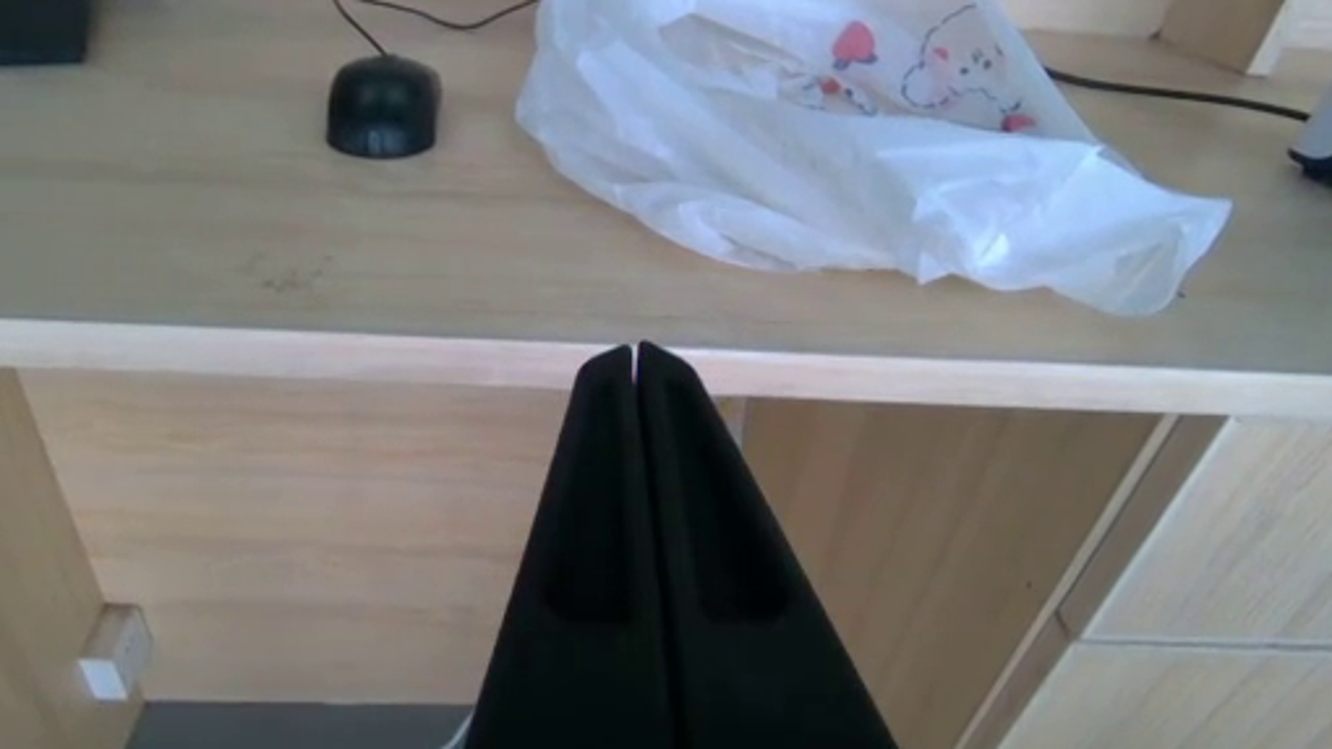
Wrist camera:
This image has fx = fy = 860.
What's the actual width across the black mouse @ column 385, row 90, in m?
About 0.048m.

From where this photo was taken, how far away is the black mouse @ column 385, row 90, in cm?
About 38.6cm.

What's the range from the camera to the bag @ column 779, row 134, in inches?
About 11.2in.

